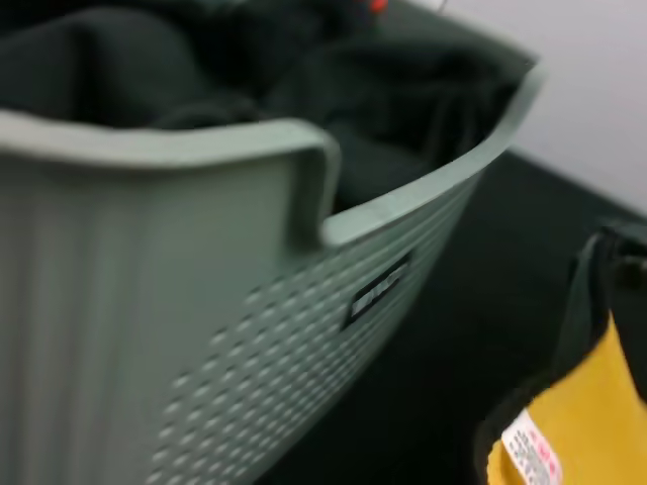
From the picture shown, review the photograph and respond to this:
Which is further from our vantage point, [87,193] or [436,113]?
[436,113]

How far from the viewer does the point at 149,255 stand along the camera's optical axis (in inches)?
5.07

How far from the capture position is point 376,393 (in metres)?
0.363

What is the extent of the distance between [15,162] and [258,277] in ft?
0.267

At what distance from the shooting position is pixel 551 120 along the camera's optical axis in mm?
808

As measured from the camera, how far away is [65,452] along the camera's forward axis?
150 mm

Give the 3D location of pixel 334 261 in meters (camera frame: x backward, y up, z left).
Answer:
(-0.212, -0.005, -0.006)

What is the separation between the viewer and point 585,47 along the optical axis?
762mm

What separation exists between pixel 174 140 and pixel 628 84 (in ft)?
2.544

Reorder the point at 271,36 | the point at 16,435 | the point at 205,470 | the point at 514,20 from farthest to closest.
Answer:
the point at 514,20, the point at 271,36, the point at 205,470, the point at 16,435

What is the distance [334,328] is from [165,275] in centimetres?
12.4

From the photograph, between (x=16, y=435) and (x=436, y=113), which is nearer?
(x=16, y=435)

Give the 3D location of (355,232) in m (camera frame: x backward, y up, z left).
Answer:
(-0.197, 0.004, -0.012)

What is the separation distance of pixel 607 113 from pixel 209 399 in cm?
73.8

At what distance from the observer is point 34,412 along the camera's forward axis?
13.8 cm

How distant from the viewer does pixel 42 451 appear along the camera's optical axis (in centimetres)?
14.7

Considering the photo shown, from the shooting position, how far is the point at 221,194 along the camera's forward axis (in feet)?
0.448
